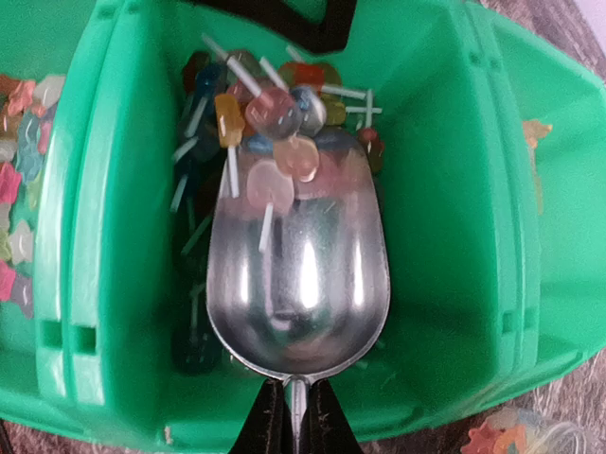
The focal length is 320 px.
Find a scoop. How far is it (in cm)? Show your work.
Position in the image: (297, 307)
Edges: (209, 317), (388, 275)
Span in the image = sqrt((388 - 209)**2 + (317 - 275)**2) = 184 px
Actual span ~ 5.5 cm
Distance from the camera = focal length * actual span / span in the image = 320 * 5.5 / 184 = 9.6 cm
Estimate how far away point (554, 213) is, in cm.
16.4
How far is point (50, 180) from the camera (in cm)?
6.5
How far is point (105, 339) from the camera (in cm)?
6.4
